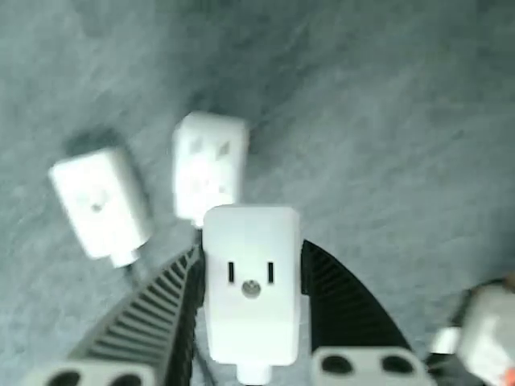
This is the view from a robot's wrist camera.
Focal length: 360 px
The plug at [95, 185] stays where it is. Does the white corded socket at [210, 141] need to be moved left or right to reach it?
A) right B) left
B
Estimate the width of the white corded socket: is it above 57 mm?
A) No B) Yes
A
